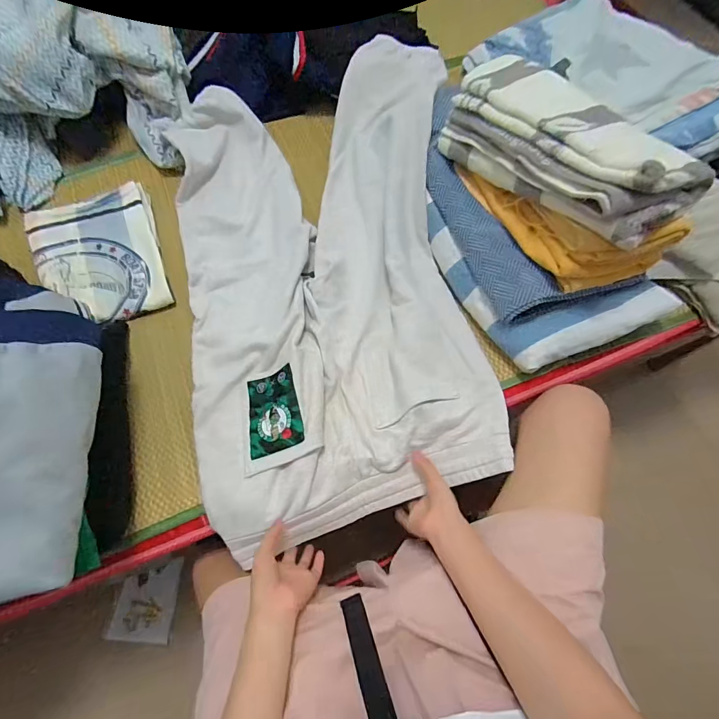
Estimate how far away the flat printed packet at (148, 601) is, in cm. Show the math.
Opposite edges: (178, 556), (159, 645)
Actual size ≈ 20.5 cm
Size in pixels = √((178 - 159)² + (645 - 556)²) = 91 px
Focal length ≈ 390 px
Depth = focal length × actual size / size in pixels = 390 × 20.5 / 91 = 87.9 cm
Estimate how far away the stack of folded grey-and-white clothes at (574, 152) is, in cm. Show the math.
Opposite edges: (459, 84), (683, 213)
Actual size ≈ 35.4 cm
Size in pixels = √((683 - 459)² + (213 - 84)²) = 258 px
Depth = focal length × actual size / size in pixels = 390 × 35.4 / 258 = 53.5 cm
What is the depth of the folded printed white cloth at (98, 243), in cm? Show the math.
Opposite edges: (90, 198), (127, 320)
Actual size ≈ 22.1 cm
Size in pixels = √((127 - 90)² + (320 - 198)²) = 127 px
Depth = focal length × actual size / size in pixels = 390 × 22.1 / 127 = 67.9 cm
